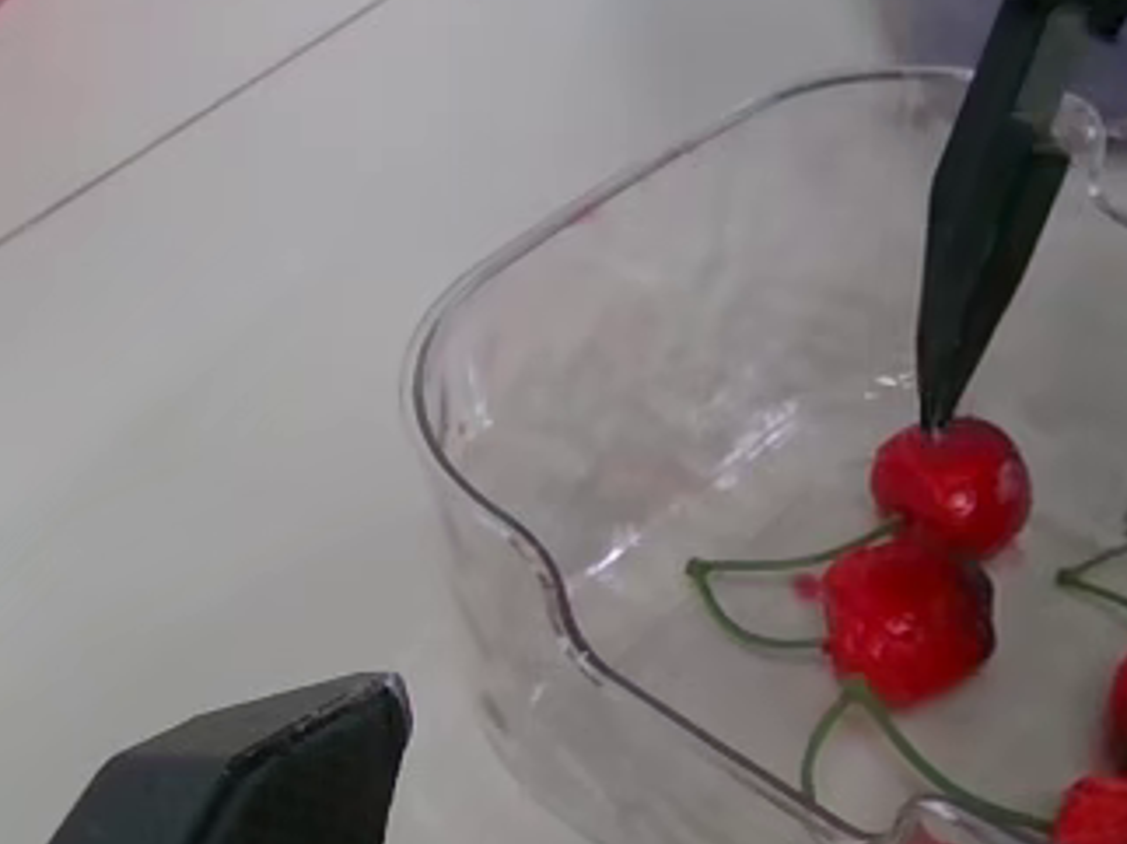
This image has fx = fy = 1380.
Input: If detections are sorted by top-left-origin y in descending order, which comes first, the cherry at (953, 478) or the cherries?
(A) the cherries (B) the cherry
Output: A
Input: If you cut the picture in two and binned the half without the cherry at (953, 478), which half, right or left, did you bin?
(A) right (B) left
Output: B
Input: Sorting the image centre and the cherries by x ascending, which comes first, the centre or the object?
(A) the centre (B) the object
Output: A
